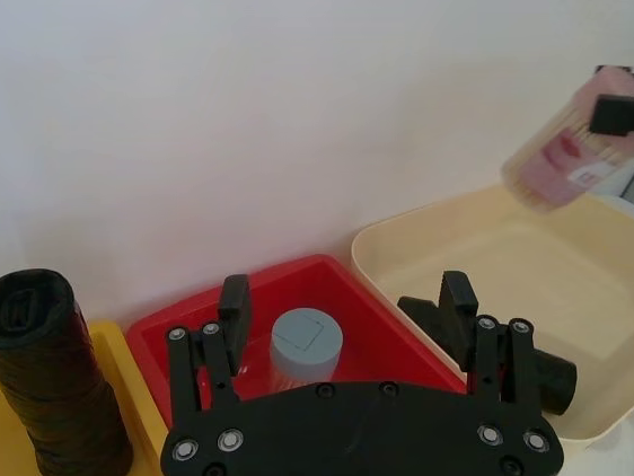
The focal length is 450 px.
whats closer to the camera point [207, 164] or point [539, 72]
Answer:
point [207, 164]
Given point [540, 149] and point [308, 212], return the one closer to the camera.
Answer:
point [540, 149]
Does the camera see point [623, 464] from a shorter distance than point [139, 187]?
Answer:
no
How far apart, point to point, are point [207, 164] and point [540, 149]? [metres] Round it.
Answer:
0.21
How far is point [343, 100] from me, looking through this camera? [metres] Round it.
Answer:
0.34
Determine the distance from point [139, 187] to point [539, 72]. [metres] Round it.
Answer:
0.43
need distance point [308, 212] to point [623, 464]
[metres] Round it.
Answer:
0.36
